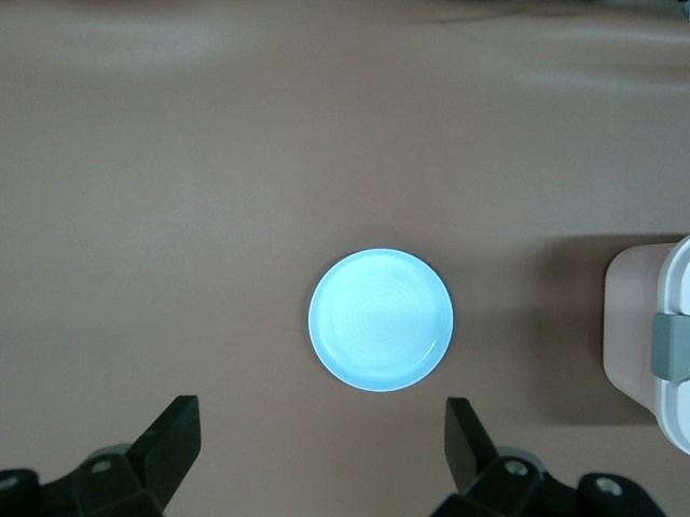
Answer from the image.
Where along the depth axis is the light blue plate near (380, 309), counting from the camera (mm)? It's 552 millimeters away.
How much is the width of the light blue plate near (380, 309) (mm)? 185 millimeters wide.
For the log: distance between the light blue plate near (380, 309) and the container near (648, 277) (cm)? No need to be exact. About 30 centimeters, straight-line.
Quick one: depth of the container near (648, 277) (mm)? Roughly 447 millimeters from the viewpoint.
